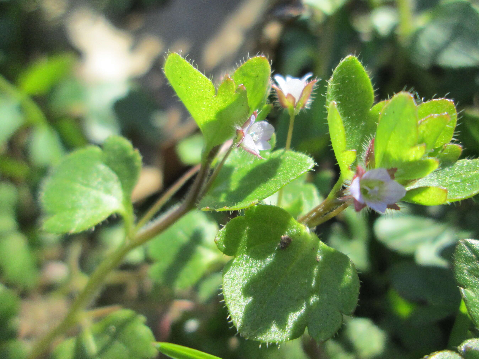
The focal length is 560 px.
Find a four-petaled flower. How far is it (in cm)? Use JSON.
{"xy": [374, 190], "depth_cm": 4.7}
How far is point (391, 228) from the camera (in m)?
0.08
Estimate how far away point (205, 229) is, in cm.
7.2
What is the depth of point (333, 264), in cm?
5.2
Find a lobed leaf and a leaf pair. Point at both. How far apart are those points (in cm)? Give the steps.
Lobed leaf: at (284, 278), depth ≈ 5.1 cm
Leaf pair: at (222, 99), depth ≈ 5.1 cm
Difference in the image plane ≈ 1.7 cm
Depth difference = 5.1 − 5.1 = 0.0 cm
Total distance = √(difference in the image plane² + depth difference²) = √(1.7² + 0.0²) = 1.7 cm
